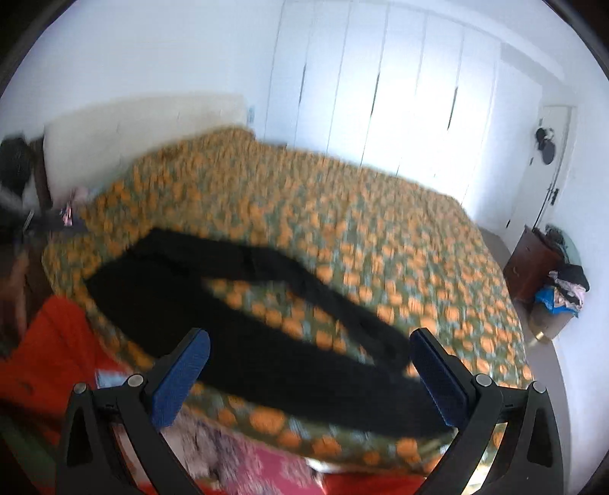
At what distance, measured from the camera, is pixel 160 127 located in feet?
3.196

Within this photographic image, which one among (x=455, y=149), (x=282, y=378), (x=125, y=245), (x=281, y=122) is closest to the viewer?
(x=282, y=378)

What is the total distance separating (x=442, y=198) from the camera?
142.4cm

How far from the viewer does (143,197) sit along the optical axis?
78.6 centimetres

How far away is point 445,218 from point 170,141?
1.626 meters

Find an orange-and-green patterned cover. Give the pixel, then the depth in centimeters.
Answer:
(381, 236), 83.0 centimeters

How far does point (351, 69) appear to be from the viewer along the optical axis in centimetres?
173.7

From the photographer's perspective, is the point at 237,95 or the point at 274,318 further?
the point at 237,95

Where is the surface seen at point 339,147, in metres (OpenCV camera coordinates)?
(0.340, -1.208, 2.271)

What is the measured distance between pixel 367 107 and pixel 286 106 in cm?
88.8

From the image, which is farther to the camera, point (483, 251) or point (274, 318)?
point (483, 251)

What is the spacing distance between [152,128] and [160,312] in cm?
111.0

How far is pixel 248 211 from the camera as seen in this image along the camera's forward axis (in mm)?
876

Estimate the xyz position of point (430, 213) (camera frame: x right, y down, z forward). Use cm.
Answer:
(66.9, -26.2, 113.2)

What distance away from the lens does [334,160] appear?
5.412ft

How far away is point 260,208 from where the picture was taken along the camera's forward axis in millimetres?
902

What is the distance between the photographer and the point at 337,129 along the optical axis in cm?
216.4

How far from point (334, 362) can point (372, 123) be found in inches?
91.95

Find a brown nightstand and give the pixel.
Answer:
(533,267)
